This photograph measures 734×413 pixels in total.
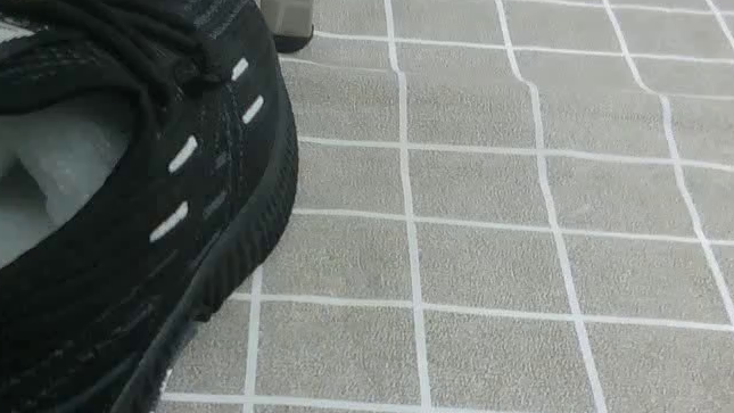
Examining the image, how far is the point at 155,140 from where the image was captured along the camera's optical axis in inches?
10.00

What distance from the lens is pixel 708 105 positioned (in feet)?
1.456

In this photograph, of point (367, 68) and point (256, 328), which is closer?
point (256, 328)

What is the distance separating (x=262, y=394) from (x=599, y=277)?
12.4cm

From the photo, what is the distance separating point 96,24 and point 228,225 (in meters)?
0.067

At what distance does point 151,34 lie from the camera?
0.938ft

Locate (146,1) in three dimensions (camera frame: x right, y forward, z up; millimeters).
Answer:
(-63, 298, 58)

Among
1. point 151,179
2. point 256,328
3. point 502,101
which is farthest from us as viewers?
point 502,101

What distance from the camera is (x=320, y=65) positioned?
0.450 metres

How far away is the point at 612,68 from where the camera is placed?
0.467 m

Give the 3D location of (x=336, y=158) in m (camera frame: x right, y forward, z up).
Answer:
(-0.012, 0.393, 0.018)

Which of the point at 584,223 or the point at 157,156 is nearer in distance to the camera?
the point at 157,156

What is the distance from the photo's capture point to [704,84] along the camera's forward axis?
0.463 m

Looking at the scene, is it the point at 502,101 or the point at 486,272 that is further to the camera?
the point at 502,101

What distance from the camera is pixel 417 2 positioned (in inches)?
20.02

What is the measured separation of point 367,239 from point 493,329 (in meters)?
0.057

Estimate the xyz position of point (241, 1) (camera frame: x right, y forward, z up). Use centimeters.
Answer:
(-4.0, 33.6, 6.5)

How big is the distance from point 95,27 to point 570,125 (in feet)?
0.725

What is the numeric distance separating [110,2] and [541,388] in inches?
6.56

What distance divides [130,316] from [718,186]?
0.245m

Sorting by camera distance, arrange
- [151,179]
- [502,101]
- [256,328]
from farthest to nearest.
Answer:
[502,101], [256,328], [151,179]

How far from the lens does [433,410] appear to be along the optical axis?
0.295 meters

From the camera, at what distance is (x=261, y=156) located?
12.34 inches
